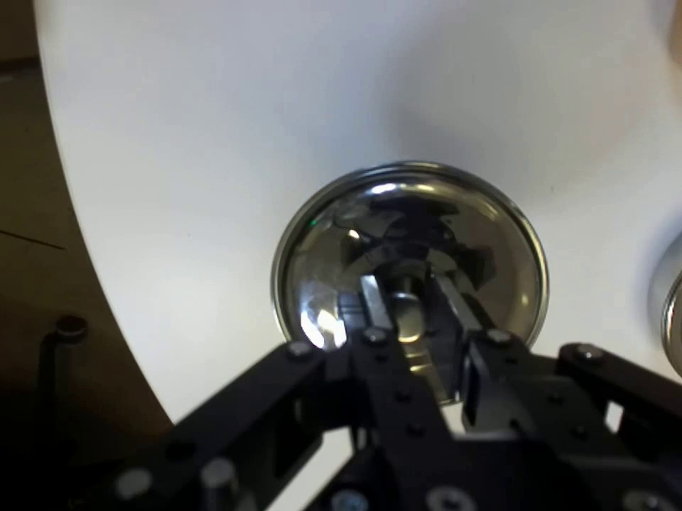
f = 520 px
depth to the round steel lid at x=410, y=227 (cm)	18.3
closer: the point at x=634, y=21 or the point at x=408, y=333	point at x=408, y=333
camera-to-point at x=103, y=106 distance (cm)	23.1
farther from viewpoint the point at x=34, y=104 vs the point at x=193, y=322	point at x=34, y=104
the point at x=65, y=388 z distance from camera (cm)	133.6
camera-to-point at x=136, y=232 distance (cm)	25.7
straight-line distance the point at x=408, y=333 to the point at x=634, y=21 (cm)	15.6
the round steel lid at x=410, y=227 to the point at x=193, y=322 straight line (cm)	14.9
